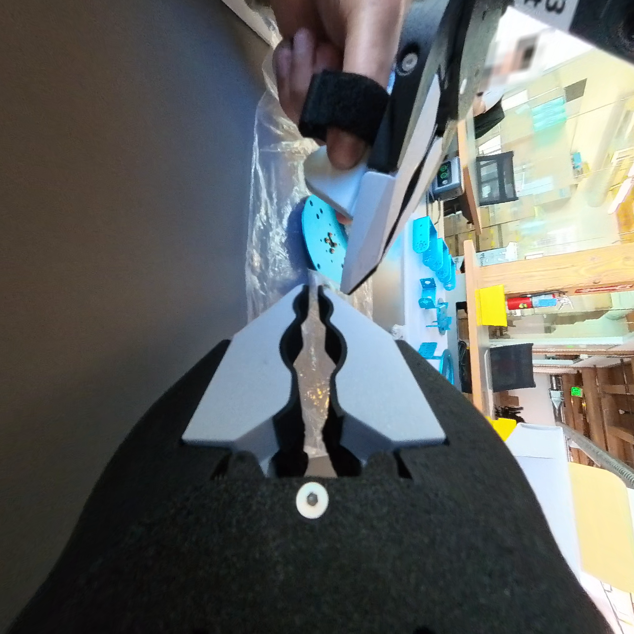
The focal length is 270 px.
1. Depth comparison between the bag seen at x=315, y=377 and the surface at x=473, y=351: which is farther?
The surface at x=473, y=351 is farther.
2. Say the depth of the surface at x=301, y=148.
21.1 cm, roughly.
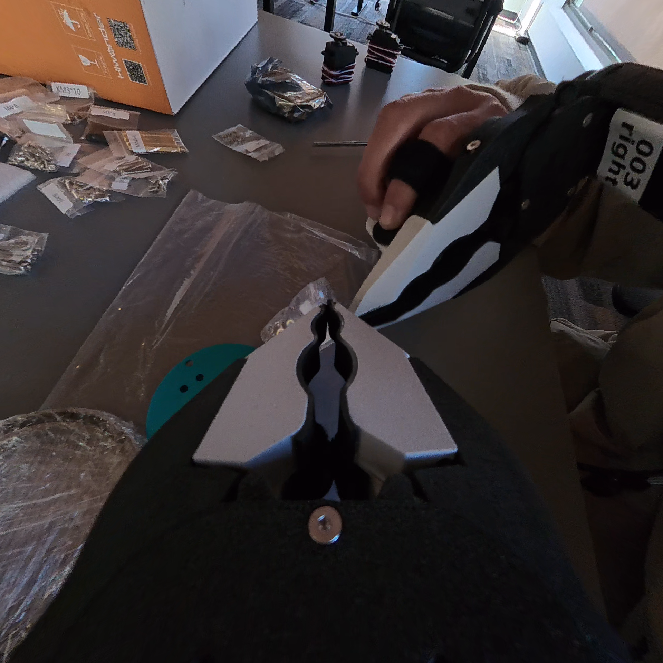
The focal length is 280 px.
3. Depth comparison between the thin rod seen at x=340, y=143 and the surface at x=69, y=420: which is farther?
The thin rod seen at x=340, y=143 is farther.
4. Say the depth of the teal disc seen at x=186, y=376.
16.2 cm, roughly.
